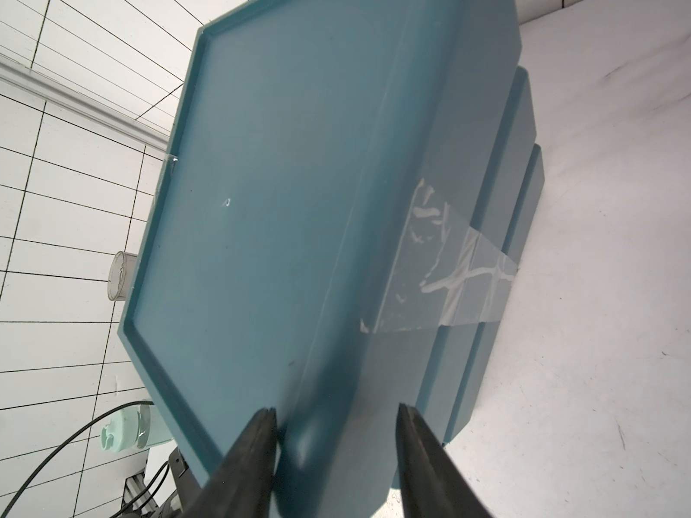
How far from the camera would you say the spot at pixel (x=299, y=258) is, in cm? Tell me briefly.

About 10.4 cm.

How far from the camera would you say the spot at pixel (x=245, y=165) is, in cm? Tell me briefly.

About 13.8 cm.

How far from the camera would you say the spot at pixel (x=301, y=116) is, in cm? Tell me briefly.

About 11.8 cm.

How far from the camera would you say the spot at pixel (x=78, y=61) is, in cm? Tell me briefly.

About 46.0 cm.

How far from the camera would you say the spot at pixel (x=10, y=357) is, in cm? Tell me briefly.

About 50.4 cm.

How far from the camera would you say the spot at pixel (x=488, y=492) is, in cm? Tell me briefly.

About 24.4 cm.

